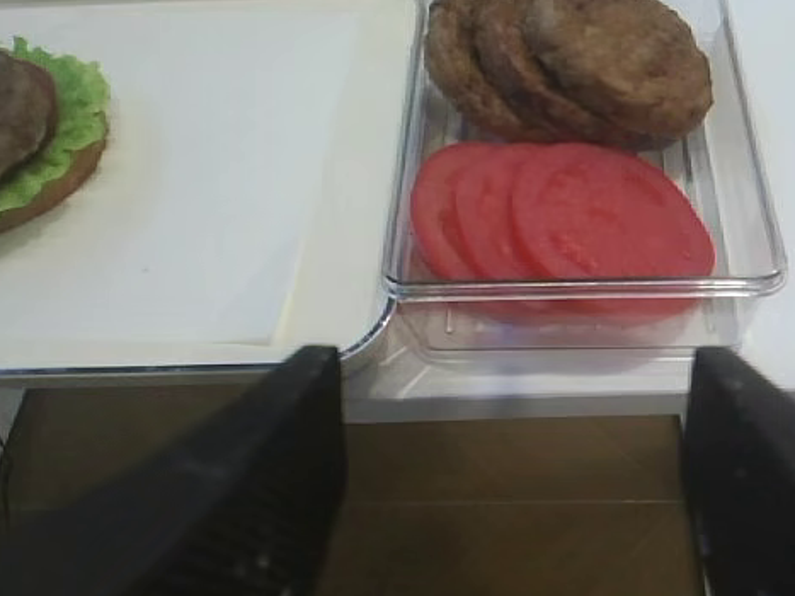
Measured from the fingertips, the dark patty @ (11, 101) is 310 millimetres away.
The lettuce @ (79, 82) is located 342 millimetres from the end effector's fingertips.
The approach depth from the fingertips to the red slice @ (434, 223) is about 178 millimetres.
The side offset from the fingertips to the red slice @ (434, 223) works out to 28 millimetres to the left.
